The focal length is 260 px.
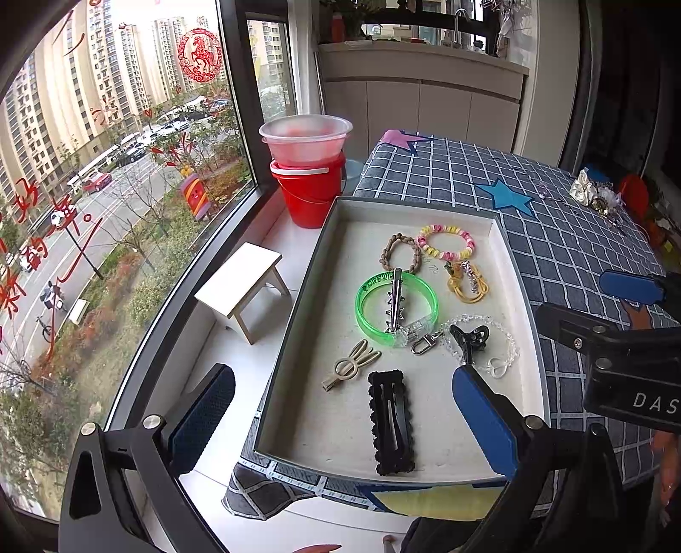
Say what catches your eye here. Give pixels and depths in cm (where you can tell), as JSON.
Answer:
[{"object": "tray", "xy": [324, 409], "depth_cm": 18.9}, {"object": "window", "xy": [128, 213]}]

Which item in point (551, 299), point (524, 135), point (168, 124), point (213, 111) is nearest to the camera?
point (551, 299)

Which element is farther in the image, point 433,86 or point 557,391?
point 433,86

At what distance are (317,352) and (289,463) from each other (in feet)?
0.33

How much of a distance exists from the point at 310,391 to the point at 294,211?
3.622ft

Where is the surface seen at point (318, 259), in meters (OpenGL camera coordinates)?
(-0.025, 0.031, -0.255)

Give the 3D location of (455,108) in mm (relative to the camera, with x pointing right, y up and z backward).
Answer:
(606, 993, -1082)

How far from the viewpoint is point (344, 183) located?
119.8 centimetres

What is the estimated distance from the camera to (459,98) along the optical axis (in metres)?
1.03

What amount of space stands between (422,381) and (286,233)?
3.785 feet

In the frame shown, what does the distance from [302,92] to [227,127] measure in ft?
1.78

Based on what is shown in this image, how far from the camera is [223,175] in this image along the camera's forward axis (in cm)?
93.7

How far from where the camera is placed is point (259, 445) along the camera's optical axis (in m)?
0.14

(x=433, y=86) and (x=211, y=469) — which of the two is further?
(x=433, y=86)

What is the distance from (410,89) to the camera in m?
1.07

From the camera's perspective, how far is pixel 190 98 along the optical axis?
24.34 inches

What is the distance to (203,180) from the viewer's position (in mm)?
826

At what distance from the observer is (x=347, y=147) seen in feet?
4.73
